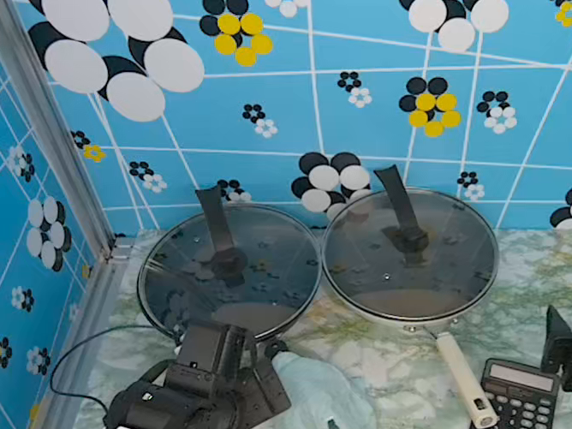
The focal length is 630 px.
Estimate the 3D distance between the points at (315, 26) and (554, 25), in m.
0.357
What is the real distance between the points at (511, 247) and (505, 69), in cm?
35.7
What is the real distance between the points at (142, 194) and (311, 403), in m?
0.583
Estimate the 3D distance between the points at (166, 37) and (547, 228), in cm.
76.5
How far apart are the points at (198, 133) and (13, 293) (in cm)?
39.6
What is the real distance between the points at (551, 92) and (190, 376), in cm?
75.6
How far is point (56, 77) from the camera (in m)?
0.996
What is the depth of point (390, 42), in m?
0.959
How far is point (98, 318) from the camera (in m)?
1.137
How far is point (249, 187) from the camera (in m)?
1.166
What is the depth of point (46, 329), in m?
1.115
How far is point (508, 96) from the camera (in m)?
1.039
